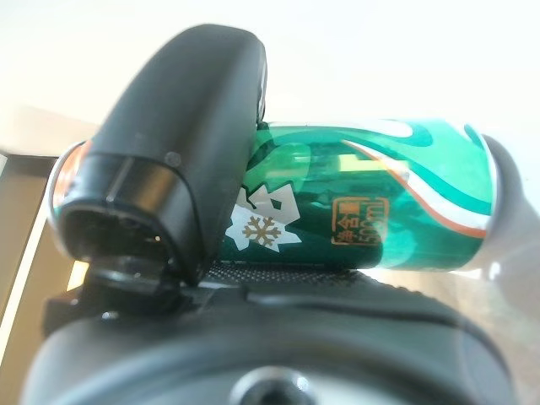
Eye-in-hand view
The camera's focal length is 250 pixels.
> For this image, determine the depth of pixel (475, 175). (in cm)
7.9 cm.
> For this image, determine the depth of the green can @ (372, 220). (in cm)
7.8 cm.
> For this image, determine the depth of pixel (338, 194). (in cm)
7.5 cm.
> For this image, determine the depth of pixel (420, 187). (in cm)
7.9 cm.
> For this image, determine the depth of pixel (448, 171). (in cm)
8.0 cm.
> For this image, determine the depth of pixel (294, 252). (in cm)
7.9 cm.
